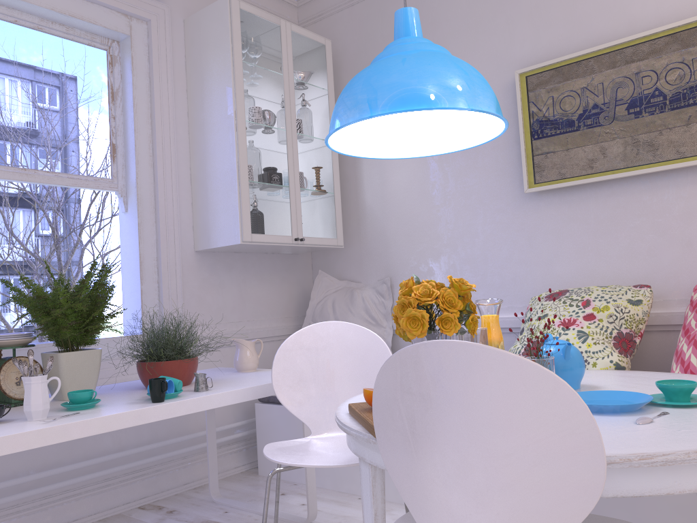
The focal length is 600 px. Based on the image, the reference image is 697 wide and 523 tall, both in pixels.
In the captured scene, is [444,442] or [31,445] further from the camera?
[31,445]

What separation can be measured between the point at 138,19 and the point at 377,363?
231 centimetres

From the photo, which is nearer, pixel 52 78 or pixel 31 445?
pixel 31 445

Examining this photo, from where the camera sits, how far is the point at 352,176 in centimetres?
383

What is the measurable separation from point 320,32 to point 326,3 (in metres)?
0.19

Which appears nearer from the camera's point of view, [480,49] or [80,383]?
[80,383]

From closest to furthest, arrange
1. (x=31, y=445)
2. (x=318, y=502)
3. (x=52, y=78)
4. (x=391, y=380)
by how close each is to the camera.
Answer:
(x=391, y=380)
(x=31, y=445)
(x=318, y=502)
(x=52, y=78)

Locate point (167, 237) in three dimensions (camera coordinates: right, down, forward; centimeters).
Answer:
(-96, -13, 320)

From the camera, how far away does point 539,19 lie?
3.06 metres

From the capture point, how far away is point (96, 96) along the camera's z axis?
312cm

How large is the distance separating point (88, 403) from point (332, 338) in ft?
2.76

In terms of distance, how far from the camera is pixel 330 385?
7.20 feet

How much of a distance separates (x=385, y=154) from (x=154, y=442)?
192 centimetres

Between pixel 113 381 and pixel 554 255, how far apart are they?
223 centimetres

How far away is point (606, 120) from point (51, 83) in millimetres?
2650

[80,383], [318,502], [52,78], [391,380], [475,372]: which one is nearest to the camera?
[475,372]

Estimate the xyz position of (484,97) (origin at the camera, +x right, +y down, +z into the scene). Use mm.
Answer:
(385, -463, 1702)

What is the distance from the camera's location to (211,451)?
2.90 meters

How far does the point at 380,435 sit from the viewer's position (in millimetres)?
1170

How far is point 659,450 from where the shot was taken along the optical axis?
104cm

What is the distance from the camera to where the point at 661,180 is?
2.70m

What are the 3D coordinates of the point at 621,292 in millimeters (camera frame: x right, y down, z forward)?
(1180, 134, 2607)

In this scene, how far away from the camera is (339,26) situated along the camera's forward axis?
3910 mm
